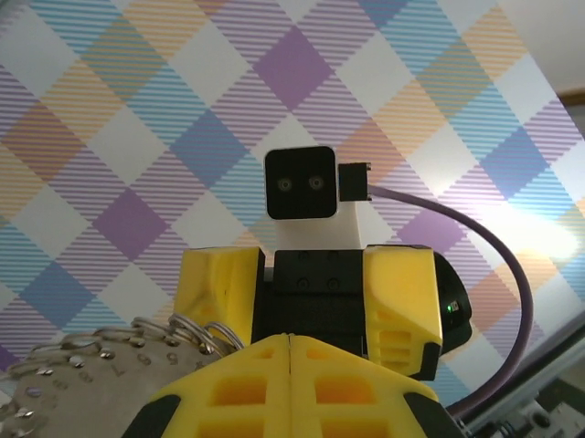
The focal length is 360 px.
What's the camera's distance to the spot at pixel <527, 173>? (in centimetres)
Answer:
59.2 centimetres
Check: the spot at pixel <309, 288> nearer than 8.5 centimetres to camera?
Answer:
nope
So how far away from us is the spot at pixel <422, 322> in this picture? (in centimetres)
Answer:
11.5 centimetres
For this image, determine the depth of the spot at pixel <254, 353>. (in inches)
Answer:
3.2 inches
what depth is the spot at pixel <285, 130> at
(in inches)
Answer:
21.8 inches
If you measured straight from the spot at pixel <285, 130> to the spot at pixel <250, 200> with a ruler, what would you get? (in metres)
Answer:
0.122 metres
